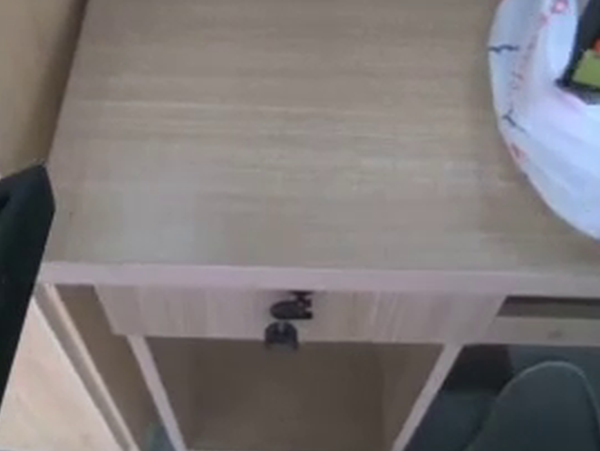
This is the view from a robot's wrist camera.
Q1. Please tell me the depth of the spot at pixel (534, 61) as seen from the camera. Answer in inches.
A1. I'd estimate 17.0 in.

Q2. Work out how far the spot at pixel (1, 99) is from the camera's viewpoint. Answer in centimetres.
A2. That's 45.4 cm.

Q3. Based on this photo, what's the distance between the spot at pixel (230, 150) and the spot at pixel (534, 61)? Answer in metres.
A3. About 0.193 m, straight-line.

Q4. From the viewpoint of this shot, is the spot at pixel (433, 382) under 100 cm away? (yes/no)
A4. yes

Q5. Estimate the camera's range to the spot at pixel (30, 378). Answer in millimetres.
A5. 718 mm, roughly.

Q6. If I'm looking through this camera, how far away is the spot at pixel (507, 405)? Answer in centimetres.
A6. 111.2 cm, roughly.

